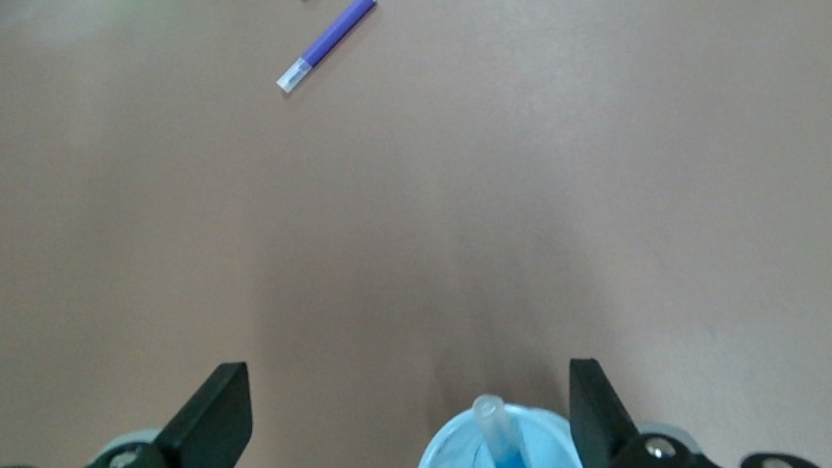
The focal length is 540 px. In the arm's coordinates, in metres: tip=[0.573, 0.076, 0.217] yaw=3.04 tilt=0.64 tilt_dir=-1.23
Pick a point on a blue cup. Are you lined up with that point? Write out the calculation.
Blue cup: at (548, 437)
Going straight down, the gripper lands at: (530, 402)
Error right in the image ≈ 0.021 m
Error up in the image ≈ -0.021 m
Image right, in the arm's axes = (cos(yaw), sin(yaw)) = (cos(3.04), sin(3.04)) = (-0.995, 0.101)
Image up, in the arm's axes = (-sin(yaw), cos(yaw)) = (-0.101, -0.995)
Move = error right × image right + error up × image up = 0.021 × (-0.995, 0.101) + (-0.021) × (-0.101, -0.995) = (-0.019, 0.023) m
Target = tip + move = (0.573, 0.076) + (-0.019, 0.023) = (0.554, 0.099) m
Length of the move = √((-0.019)² + 0.023²) = 0.030 m
Lined up (within 0.02 m)? 0.030 ≥ 0.02, so no
